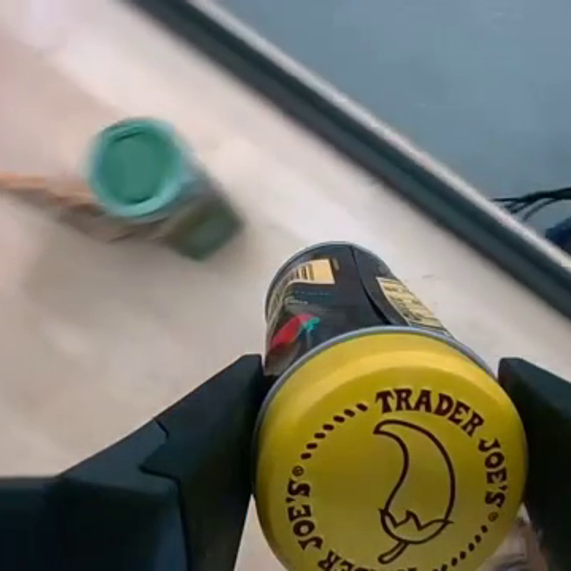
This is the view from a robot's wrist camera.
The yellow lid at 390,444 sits 30 mm from the gripper's fingertips.
